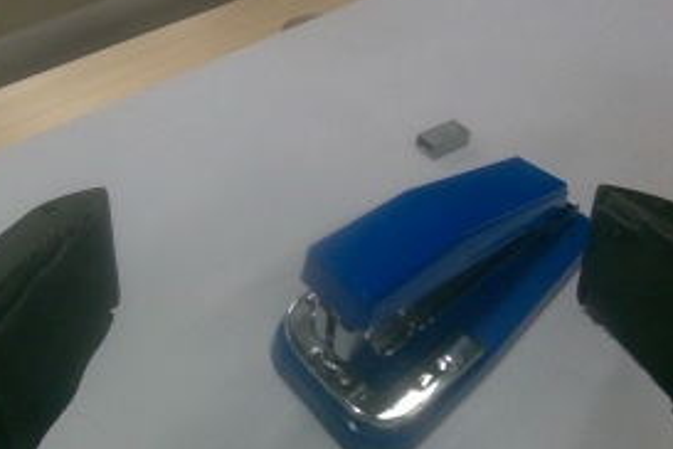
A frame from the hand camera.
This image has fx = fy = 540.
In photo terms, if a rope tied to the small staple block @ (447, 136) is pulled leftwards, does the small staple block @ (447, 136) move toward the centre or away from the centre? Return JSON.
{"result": "toward the centre"}

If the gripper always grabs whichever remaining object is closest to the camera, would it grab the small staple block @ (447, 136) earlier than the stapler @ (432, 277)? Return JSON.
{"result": "no"}

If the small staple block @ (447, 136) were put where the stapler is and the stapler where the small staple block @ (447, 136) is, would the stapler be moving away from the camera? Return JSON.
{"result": "yes"}

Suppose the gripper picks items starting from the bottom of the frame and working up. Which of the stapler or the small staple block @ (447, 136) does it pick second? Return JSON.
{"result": "the small staple block"}

